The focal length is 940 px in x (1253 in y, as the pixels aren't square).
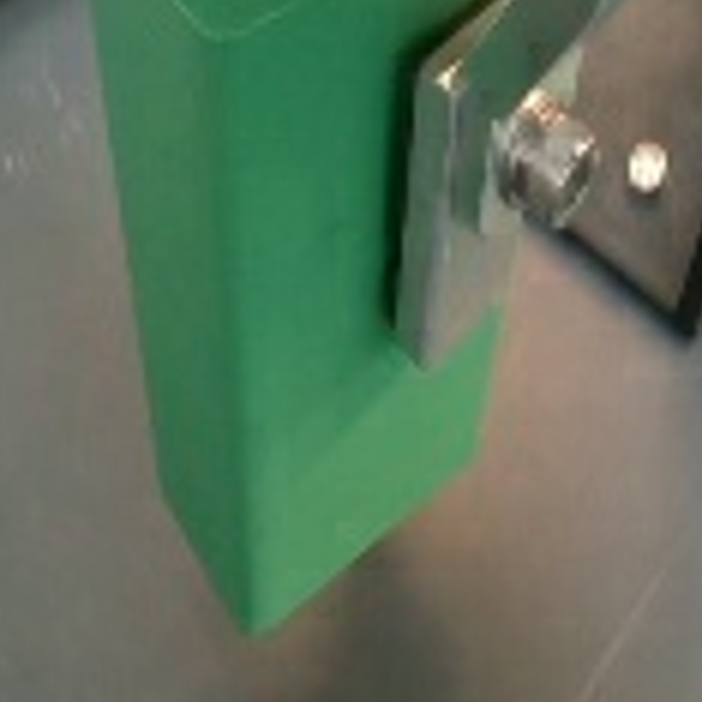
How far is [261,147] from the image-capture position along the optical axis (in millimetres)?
131

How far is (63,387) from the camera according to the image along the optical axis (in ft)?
0.80

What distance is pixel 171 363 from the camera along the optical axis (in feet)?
0.55

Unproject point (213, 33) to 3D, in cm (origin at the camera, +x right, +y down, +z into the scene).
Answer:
(-1.7, -3.0, 11.9)

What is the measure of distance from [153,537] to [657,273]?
0.14 meters

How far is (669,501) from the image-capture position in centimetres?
22.8

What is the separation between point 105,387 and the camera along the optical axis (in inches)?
9.56

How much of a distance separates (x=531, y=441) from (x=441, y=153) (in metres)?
0.11

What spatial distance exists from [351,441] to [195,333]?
0.124 feet

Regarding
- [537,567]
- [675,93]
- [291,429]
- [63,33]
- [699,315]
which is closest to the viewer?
[291,429]

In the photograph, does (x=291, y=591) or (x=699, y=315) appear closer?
(x=291, y=591)

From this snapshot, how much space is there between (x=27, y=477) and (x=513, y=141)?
0.15 meters

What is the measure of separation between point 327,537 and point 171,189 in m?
0.07

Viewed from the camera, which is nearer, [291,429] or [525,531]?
[291,429]

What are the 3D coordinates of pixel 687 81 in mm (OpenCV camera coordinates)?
(100, -60, 288)

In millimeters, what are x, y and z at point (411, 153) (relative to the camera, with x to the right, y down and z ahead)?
(10, -24, 155)

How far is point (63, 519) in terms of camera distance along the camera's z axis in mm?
224

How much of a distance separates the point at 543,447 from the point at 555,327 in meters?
0.03

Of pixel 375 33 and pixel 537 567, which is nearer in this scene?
pixel 375 33

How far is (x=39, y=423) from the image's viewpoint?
0.24m

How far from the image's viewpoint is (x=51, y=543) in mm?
221

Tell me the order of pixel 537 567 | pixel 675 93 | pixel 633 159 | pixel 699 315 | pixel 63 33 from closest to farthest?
pixel 537 567 → pixel 699 315 → pixel 633 159 → pixel 675 93 → pixel 63 33

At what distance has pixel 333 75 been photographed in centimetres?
13.5
